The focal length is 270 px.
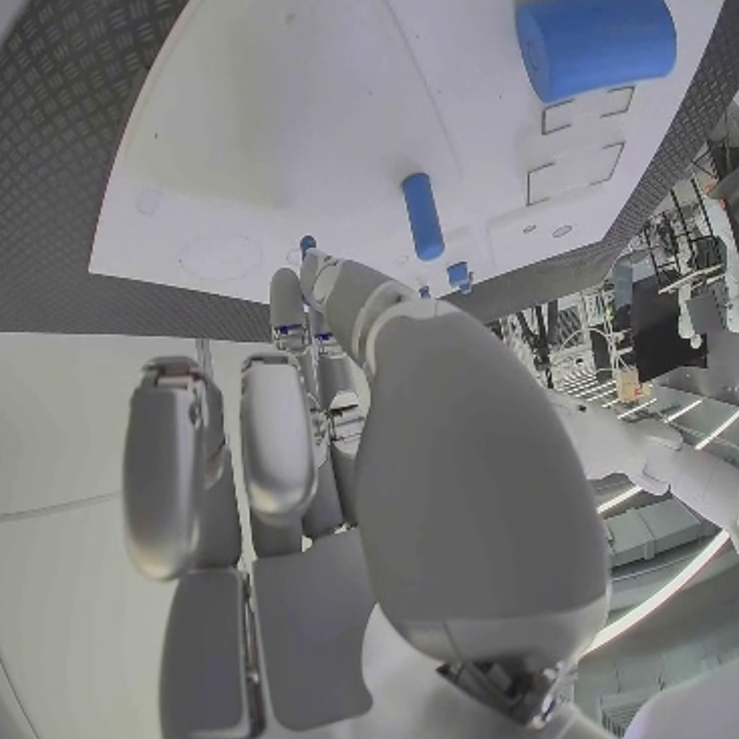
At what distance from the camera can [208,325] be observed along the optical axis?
308mm

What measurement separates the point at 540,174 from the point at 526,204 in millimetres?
43

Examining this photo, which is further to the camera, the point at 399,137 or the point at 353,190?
the point at 353,190

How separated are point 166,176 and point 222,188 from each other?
0.032 meters

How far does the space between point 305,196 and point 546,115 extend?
146mm

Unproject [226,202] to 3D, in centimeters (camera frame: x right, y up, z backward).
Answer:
(-8.6, 7.8, -13.7)

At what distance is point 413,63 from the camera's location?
0.083m

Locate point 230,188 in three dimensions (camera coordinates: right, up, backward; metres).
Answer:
(-0.079, 0.080, -0.128)

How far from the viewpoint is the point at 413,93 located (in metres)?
0.098

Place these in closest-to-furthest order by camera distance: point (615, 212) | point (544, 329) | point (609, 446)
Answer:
point (615, 212) < point (609, 446) < point (544, 329)

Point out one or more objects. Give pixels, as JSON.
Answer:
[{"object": "thick blue cylinder", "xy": [595, 41]}]

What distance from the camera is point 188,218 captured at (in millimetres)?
137

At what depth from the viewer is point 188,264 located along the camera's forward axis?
18.0cm

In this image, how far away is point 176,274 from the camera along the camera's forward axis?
0.187 m

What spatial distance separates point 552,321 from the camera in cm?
70.1

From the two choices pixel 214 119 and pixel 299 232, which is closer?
pixel 214 119

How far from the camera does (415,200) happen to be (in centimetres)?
13.6

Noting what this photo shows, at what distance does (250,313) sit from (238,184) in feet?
0.651
